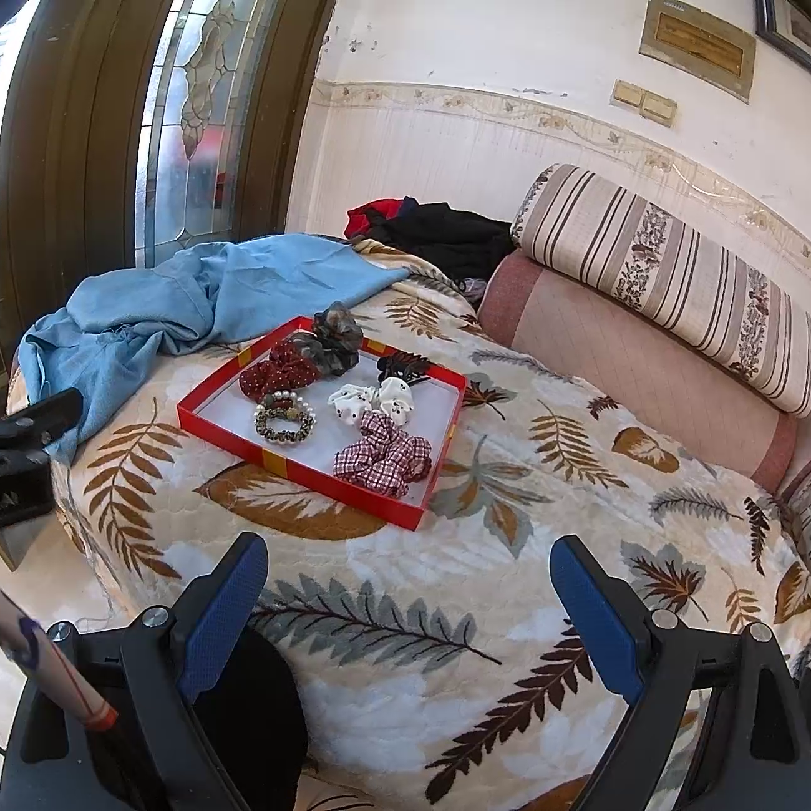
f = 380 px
### Determine the physical width of the red-and-white plaid scrunchie seen at (389,457).
(A) 7.0 cm
(B) 3.5 cm
(C) 13.9 cm
(D) 1.8 cm
A

### i need the depth for the red-and-white plaid scrunchie seen at (389,457)
(A) 16.5 cm
(B) 35.0 cm
(C) 74.3 cm
B

